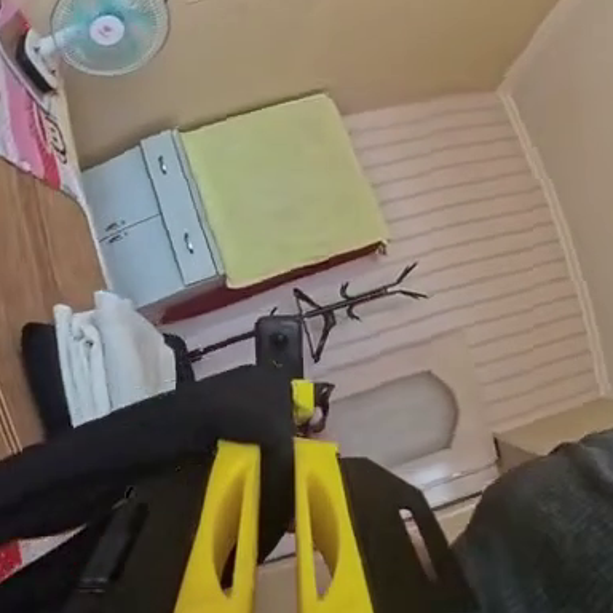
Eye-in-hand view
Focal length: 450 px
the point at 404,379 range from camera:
309 cm
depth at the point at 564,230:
329 cm
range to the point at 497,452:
303 cm
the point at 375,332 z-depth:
311 cm
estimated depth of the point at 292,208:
281 cm
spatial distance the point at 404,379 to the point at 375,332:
38 cm
